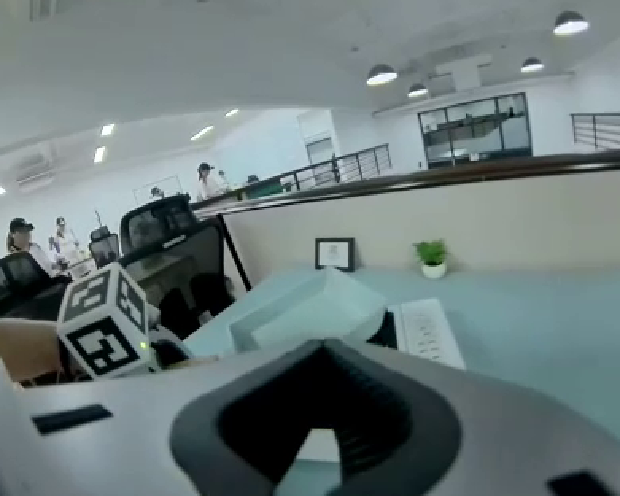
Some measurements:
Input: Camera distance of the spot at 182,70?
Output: roughly 233 centimetres
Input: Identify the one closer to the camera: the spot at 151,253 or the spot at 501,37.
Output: the spot at 151,253
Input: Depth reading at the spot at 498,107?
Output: roughly 458 centimetres
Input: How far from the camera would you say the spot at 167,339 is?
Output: roughly 29 centimetres
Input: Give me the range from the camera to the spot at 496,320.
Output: roughly 41 centimetres
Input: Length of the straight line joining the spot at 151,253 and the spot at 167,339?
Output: roughly 69 centimetres
